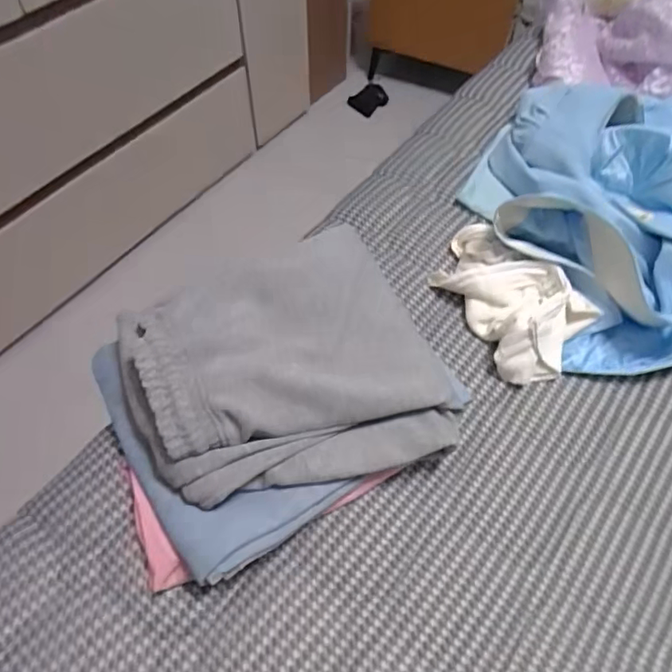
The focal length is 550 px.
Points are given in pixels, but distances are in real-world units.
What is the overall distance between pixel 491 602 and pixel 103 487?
405 millimetres

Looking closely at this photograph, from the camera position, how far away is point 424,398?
1.833ft

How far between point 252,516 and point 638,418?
0.459 metres

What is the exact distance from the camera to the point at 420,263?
2.432 feet

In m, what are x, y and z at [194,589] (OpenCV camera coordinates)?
(-0.130, 0.236, 0.535)

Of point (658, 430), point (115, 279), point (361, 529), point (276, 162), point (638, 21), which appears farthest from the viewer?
point (276, 162)

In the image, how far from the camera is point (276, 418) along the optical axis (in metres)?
0.521

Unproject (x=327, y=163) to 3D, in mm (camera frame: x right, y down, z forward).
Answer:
(-19, -496, 1587)

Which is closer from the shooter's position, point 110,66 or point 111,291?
point 110,66

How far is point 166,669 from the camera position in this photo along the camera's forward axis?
0.509m

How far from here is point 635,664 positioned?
513mm

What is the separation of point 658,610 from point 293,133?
140.5 cm

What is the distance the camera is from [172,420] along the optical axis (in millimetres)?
513

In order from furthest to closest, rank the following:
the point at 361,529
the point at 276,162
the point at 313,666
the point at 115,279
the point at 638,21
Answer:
the point at 276,162, the point at 115,279, the point at 638,21, the point at 361,529, the point at 313,666

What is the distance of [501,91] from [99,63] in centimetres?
65.3

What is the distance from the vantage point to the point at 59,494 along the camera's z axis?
0.586m

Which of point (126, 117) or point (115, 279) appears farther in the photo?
point (115, 279)

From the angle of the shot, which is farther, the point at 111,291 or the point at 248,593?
the point at 111,291

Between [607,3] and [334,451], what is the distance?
93.0 centimetres

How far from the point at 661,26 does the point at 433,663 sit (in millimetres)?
934

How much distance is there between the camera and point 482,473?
23.74 inches

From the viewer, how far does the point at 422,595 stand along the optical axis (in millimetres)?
540

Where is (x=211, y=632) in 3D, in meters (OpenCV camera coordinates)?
(-0.111, 0.270, 0.523)
